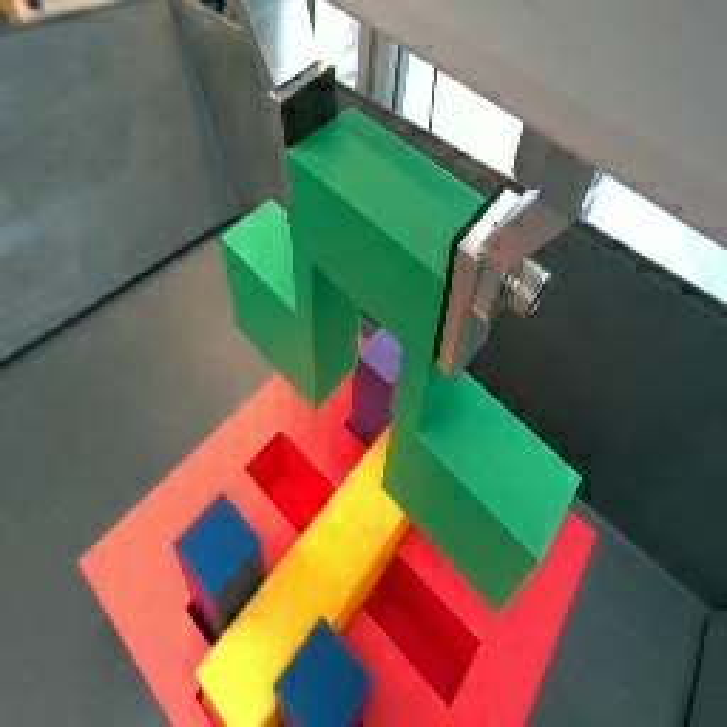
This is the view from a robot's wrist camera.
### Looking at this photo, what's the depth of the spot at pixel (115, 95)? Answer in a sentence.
Along the camera's viewing axis, the spot at pixel (115, 95) is 46.8 cm out.

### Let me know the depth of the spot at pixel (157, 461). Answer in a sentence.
Measured from the camera, the spot at pixel (157, 461) is 35.6 cm away.

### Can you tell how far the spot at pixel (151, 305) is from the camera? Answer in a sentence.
The distance from the camera to the spot at pixel (151, 305) comes out to 44.9 cm.

